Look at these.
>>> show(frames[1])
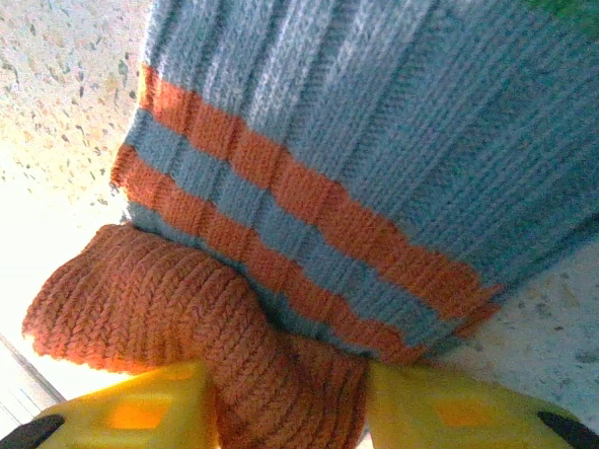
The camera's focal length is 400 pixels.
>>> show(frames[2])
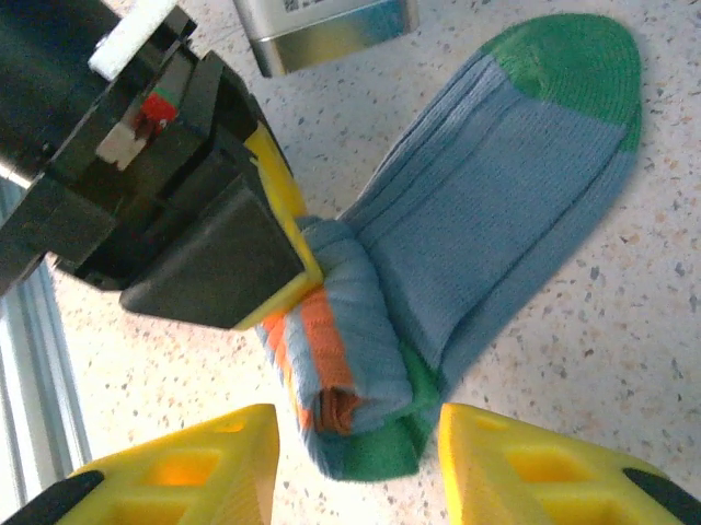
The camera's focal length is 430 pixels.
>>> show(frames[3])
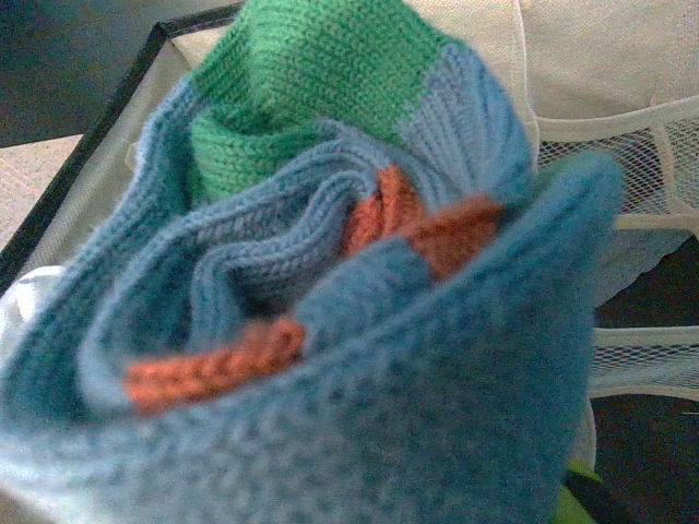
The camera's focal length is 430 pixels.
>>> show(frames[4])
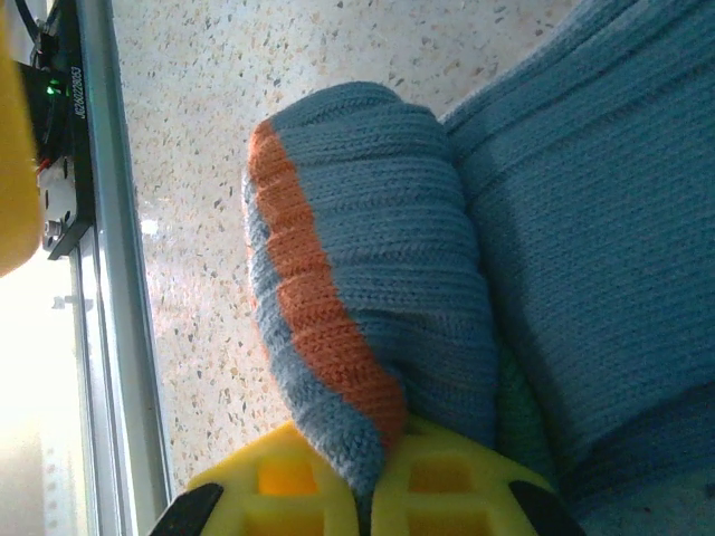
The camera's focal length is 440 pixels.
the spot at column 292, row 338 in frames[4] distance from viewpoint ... 7 centimetres
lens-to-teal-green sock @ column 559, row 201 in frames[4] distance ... 8 centimetres
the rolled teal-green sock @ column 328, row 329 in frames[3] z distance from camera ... 5 centimetres
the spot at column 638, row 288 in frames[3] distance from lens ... 18 centimetres
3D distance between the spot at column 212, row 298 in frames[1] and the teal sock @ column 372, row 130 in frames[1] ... 4 centimetres
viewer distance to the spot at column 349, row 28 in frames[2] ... 10 centimetres
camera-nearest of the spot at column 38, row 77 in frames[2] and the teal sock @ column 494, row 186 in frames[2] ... the spot at column 38, row 77 in frames[2]
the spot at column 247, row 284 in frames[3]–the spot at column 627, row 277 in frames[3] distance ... 18 centimetres
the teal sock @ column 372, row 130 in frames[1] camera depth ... 6 centimetres
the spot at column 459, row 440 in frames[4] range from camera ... 8 centimetres
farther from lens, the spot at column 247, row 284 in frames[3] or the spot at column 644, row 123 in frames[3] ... the spot at column 644, row 123 in frames[3]
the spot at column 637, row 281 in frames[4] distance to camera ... 7 centimetres
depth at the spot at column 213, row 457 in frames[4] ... 17 centimetres
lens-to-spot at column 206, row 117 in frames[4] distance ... 19 centimetres
